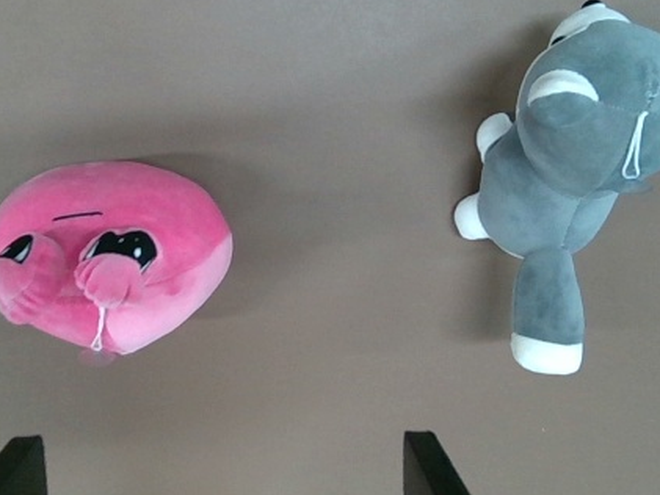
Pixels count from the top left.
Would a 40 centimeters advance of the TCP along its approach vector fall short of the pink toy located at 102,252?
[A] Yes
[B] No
B
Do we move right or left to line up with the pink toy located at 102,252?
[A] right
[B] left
B
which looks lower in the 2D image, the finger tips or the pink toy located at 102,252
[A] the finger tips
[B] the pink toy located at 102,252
A
